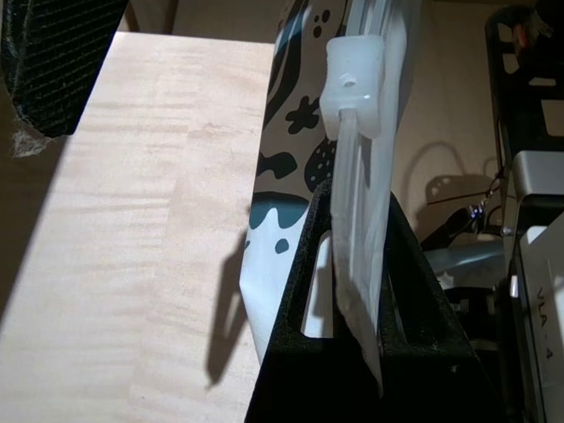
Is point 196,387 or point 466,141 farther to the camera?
point 466,141

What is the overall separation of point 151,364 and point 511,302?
355mm

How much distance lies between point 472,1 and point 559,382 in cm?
139.5

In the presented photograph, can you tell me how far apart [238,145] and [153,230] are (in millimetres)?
78

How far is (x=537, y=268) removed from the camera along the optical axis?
418 millimetres

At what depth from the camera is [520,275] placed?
0.45m

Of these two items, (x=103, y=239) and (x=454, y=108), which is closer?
(x=103, y=239)

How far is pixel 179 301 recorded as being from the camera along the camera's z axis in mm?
278

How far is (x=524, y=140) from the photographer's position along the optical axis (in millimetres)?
493

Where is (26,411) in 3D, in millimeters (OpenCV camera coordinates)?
(-128, 101, 252)

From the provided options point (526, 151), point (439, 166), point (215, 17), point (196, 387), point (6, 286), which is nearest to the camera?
point (196, 387)

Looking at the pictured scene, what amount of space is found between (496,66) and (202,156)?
0.40 metres

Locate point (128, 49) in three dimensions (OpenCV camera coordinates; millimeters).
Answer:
(-112, -119, 363)

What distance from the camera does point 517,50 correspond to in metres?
0.55

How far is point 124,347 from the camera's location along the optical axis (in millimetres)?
266

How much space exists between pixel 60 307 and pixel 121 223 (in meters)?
0.06

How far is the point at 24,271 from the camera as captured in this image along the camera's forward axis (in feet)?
0.94

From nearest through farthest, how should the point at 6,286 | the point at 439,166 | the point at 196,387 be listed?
the point at 196,387 → the point at 6,286 → the point at 439,166

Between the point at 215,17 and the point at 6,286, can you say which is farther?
the point at 215,17

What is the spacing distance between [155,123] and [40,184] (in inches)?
3.20

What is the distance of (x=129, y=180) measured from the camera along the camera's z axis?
31.4cm

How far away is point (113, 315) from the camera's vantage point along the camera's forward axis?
274 mm

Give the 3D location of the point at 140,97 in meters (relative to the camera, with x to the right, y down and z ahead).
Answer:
(-0.097, -0.080, 0.344)
